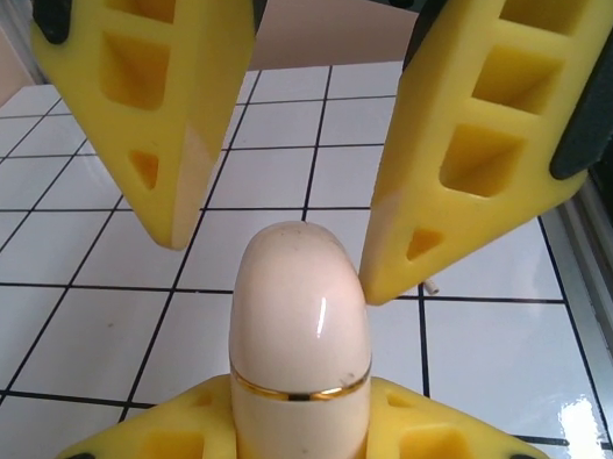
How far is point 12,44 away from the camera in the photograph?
27.60 inches

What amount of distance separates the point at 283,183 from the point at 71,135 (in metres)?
0.32

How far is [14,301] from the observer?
0.39 m

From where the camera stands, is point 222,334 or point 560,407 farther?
point 222,334

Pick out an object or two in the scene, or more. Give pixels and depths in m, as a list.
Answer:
- charging case (301, 342): 0.062 m

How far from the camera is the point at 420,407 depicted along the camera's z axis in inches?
2.96

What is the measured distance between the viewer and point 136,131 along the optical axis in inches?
2.77

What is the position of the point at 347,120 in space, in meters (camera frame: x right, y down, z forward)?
(0.046, -0.125, 0.532)

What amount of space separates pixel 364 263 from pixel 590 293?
323mm

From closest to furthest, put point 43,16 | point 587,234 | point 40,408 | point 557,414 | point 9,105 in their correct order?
point 43,16, point 557,414, point 40,408, point 587,234, point 9,105

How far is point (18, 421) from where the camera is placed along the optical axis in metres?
0.31

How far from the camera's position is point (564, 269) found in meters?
0.35

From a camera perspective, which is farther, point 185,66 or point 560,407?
point 560,407

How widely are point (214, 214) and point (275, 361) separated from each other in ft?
1.28

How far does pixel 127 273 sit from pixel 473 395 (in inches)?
11.49

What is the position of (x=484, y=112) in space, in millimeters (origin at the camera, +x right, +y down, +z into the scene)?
(26, -17, 68)

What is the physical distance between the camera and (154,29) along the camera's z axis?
6.6 centimetres

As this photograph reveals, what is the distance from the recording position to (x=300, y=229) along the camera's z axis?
0.08 metres
